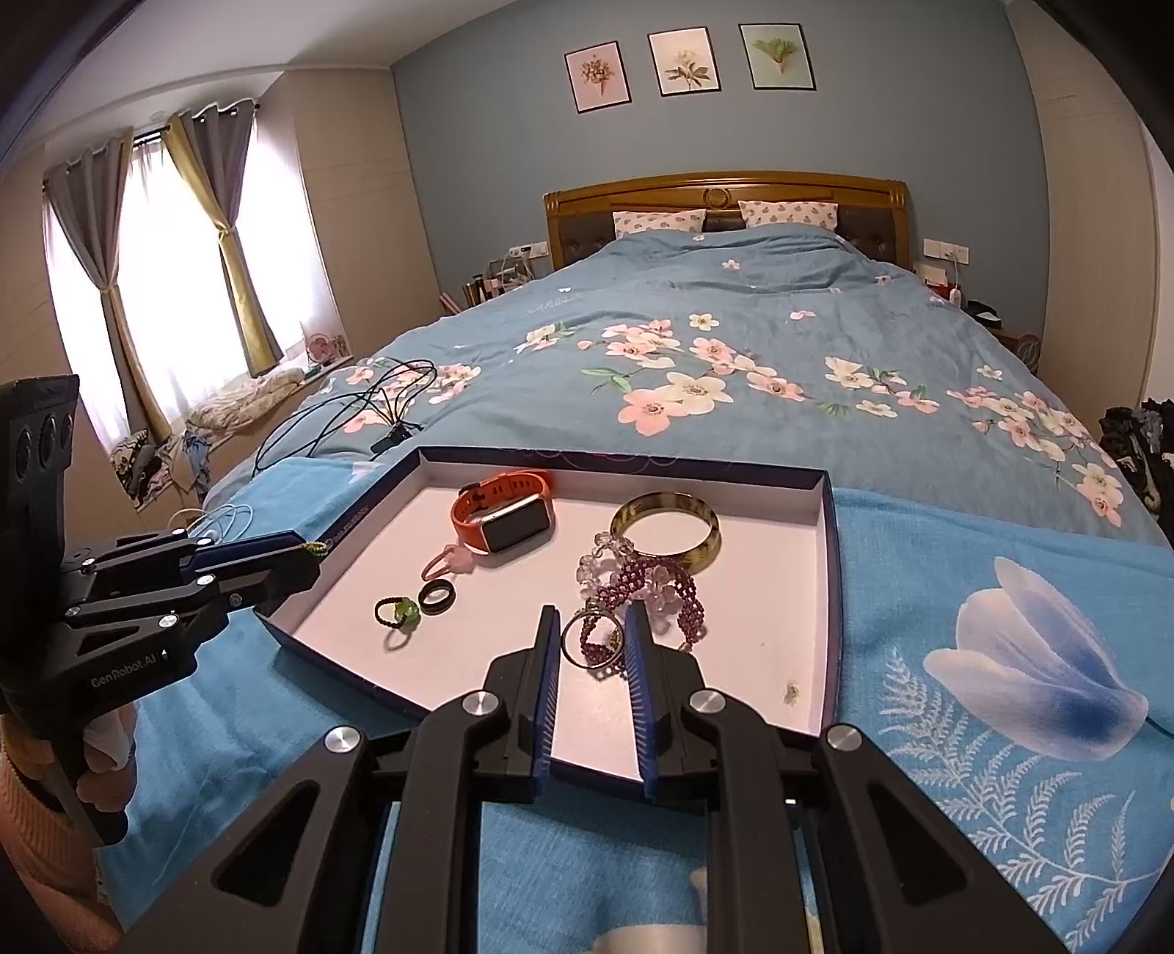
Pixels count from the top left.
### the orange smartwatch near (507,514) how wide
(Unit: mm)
~62 millimetres

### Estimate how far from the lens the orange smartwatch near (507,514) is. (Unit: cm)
~26 centimetres

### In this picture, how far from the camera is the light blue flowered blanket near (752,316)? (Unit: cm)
~86 centimetres

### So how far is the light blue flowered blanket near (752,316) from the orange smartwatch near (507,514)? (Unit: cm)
~83 centimetres

